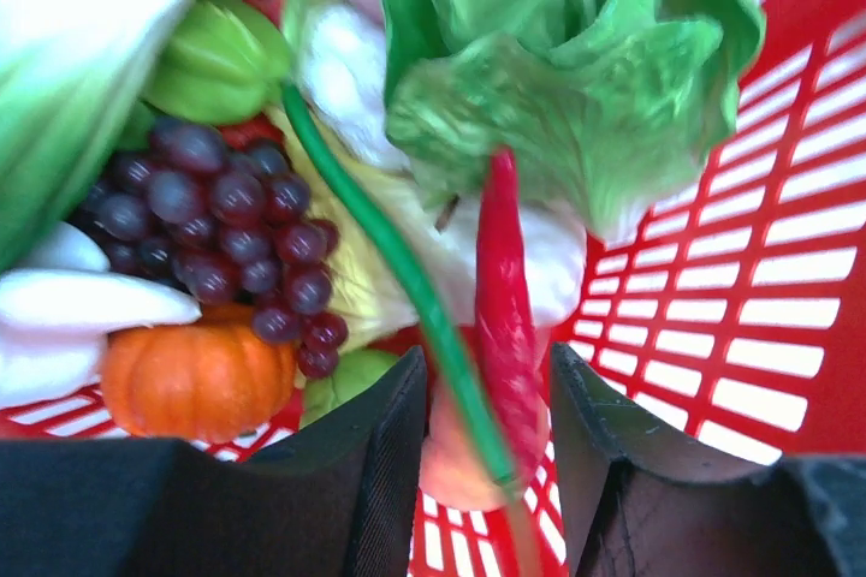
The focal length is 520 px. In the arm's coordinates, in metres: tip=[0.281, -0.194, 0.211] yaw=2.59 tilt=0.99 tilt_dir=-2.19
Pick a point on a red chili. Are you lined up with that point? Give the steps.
Red chili: pixel (504, 301)
Where the gripper would land, going straight down: (480, 355)
Offset right in the picture ≈ 0.008 m
Offset up in the picture ≈ 0.019 m
Picture right, in the arm's axes = (cos(yaw), sin(yaw)) = (cos(2.59), sin(2.59)) = (-0.852, 0.524)
Picture up, in the arm's axes = (-sin(yaw), cos(yaw)) = (-0.524, -0.852)
Move = offset right · picture right + offset up · picture up = 0.008 · (-0.852, 0.524) + 0.019 · (-0.524, -0.852) = (-0.017, -0.012) m
Target = tip + move = (0.281, -0.194) + (-0.017, -0.012) = (0.264, -0.206) m
Length of the move = √((-0.017)² + (-0.012)²) = 0.021 m
Lined up (within 0.02 m)? 0.021 ≥ 0.02, so no
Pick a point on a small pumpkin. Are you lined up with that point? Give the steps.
Small pumpkin: pixel (195, 379)
Where the gripper would land, going straight down: (480, 355)
Offset right in the picture ≈ -0.116 m
Offset up in the picture ≈ -0.010 m
Picture right, in the arm's axes = (cos(yaw), sin(yaw)) = (cos(2.59), sin(2.59)) = (-0.852, 0.524)
Picture up, in the arm's axes = (-sin(yaw), cos(yaw)) = (-0.524, -0.852)
Move = offset right · picture right + offset up · picture up = -0.116 · (-0.852, 0.524) + (-0.010) · (-0.524, -0.852) = (0.104, -0.052) m
Target = tip + move = (0.281, -0.194) + (0.104, -0.052) = (0.385, -0.246) m
Length of the move = √(0.104² + (-0.052)²) = 0.116 m
Lined up (within 0.02 m)? 0.116 ≥ 0.02, so no
